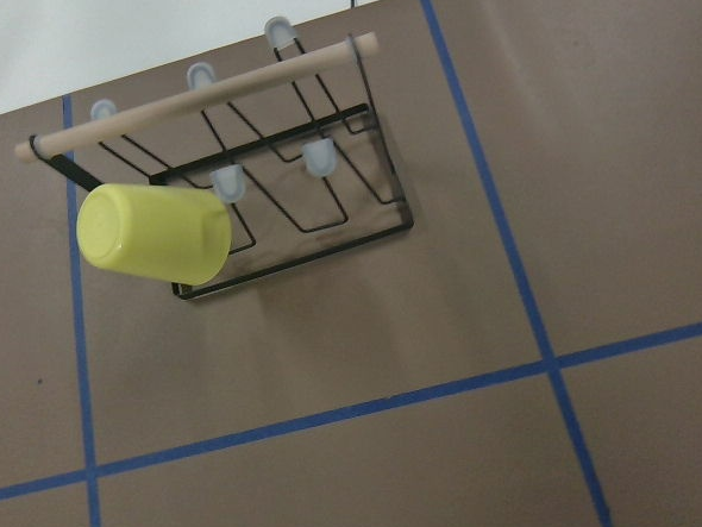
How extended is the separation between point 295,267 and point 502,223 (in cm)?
18.9

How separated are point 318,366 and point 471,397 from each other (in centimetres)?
13.1

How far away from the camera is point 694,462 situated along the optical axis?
0.410m

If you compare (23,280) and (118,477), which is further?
(23,280)

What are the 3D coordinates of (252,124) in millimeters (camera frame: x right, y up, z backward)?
(-99, 140, -555)

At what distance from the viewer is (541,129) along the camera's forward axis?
500 millimetres

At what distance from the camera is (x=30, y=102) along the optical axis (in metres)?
0.744

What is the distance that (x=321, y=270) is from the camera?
0.500 m

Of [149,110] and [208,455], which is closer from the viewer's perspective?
[149,110]

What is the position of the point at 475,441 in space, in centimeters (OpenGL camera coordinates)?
(9.9, -14.2, -44.0)

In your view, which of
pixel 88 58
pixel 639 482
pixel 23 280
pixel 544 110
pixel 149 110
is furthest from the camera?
pixel 88 58

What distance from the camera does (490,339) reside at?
0.459 m

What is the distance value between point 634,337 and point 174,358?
1.286ft

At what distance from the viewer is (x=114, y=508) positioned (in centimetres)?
47.4

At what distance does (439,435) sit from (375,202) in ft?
0.689

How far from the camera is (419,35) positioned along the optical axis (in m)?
0.550

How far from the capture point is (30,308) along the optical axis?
0.540 metres

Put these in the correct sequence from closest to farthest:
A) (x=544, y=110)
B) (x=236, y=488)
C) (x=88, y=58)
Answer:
(x=236, y=488) → (x=544, y=110) → (x=88, y=58)

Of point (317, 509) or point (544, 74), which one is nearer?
point (317, 509)

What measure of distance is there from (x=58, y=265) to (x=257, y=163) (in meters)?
0.222

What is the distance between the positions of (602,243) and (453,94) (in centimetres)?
19.3

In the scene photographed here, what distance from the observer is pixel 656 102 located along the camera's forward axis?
489mm

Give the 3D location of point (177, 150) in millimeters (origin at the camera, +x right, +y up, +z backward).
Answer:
(-176, 115, -561)
